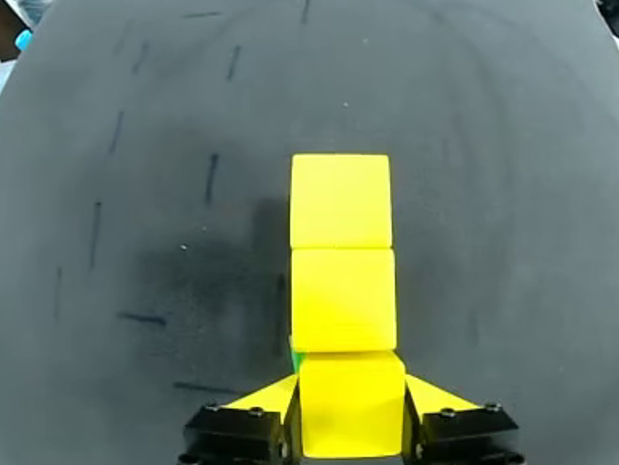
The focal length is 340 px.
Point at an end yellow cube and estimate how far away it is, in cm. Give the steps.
Position in the image: (344, 288)
Edge pixels: (292, 300), (394, 300)
Apparent span = 394 - 292 = 102 px
Physical span ≈ 2.9 cm
Depth = focal length · physical span / apparent span = 340 · 2.9 / 102 = 9.7 cm
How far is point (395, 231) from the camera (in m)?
0.194
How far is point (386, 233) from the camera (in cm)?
10.1
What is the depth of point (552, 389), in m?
0.188
